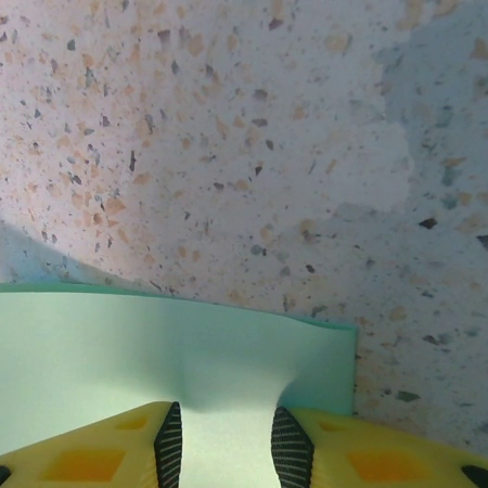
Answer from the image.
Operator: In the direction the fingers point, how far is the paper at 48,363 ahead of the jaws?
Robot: about 0.024 m
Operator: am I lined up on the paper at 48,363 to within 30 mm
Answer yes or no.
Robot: no
